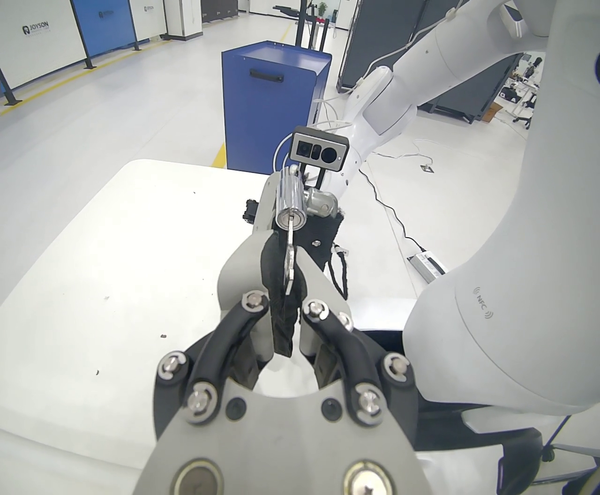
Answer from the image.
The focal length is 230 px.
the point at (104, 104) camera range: 88.5 in
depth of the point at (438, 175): 88.4 in
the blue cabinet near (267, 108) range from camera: 39.0 in
